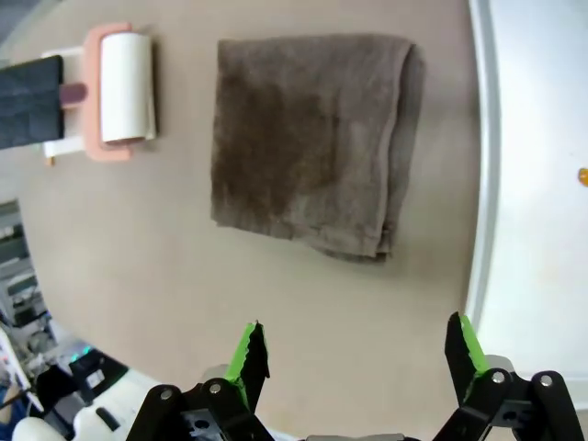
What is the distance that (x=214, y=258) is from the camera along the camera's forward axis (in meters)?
0.319

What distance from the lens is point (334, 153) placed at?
23.0 cm

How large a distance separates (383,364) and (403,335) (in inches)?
1.42

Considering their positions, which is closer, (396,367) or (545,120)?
(545,120)

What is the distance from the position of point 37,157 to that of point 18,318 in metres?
1.603

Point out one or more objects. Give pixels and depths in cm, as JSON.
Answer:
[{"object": "cloth", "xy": [308, 141], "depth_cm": 23.8}]

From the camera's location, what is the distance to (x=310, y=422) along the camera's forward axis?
1.092 ft

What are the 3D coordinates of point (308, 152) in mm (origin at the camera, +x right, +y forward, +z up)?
(14, 240, 58)

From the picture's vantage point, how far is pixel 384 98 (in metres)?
0.203

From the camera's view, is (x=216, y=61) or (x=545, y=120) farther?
(x=216, y=61)

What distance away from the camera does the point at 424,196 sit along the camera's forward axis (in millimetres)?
223

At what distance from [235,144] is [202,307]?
18.0 centimetres

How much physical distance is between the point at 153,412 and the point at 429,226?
0.688 feet

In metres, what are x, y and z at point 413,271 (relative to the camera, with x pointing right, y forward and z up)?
(0.094, 0.240, -0.031)

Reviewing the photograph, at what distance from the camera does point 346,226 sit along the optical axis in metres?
0.235

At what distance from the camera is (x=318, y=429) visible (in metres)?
0.331

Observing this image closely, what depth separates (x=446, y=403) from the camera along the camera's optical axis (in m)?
0.255

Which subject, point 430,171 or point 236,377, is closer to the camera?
point 236,377
